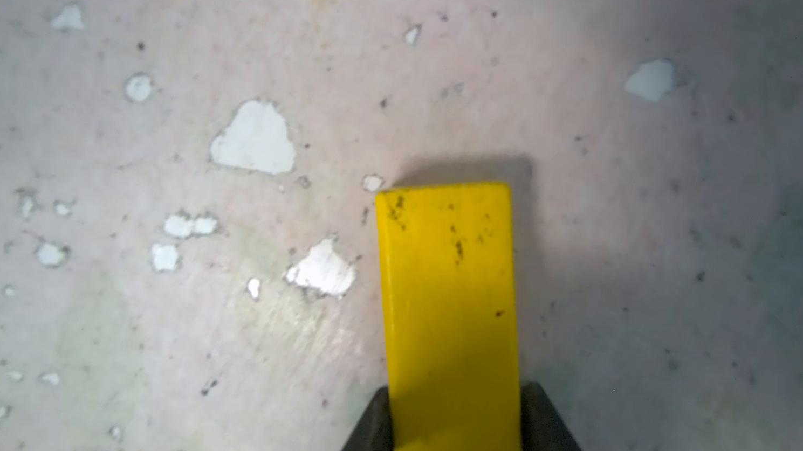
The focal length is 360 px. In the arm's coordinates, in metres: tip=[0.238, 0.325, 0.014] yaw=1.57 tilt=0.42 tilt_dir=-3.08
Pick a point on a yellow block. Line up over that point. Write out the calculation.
Yellow block: at (450, 284)
Spot straight below the gripper: (452, 399)
Error right in the image ≈ 0.000 m
Error up in the image ≈ 0.033 m
Image right, in the arm's axes = (cos(yaw), sin(yaw)) = (cos(1.57), sin(1.57)) = (0.001, 1.000)
Image up, in the arm's axes = (-sin(yaw), cos(yaw)) = (-1.000, 0.001)
Move = error right × image right + error up × image up = 0.000 × (0.001, 1.000) + 0.033 × (-1.000, 0.001) = (-0.033, 0.000) m
Target = tip + move = (0.238, 0.325) + (-0.033, 0.000) = (0.205, 0.325) m
Distance to move = √((-0.033)² + 0.000²) = 0.033 m
Already lined up (within 0.02 m)? 0.033 ≥ 0.02, so no
